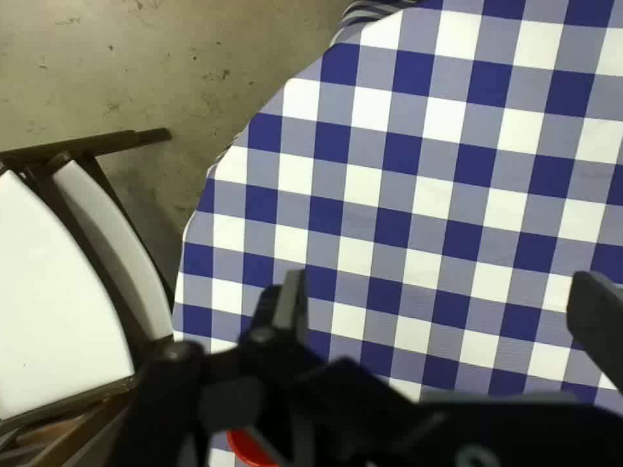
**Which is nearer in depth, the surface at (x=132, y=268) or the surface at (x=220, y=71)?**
The surface at (x=132, y=268)

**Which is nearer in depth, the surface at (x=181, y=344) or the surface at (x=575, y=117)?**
The surface at (x=181, y=344)

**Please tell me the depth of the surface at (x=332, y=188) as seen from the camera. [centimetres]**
56.7 cm

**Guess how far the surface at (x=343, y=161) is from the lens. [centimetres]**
55.6 cm

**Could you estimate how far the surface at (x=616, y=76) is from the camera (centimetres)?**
46.0 cm

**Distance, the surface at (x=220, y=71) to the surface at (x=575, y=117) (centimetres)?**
119.0 cm

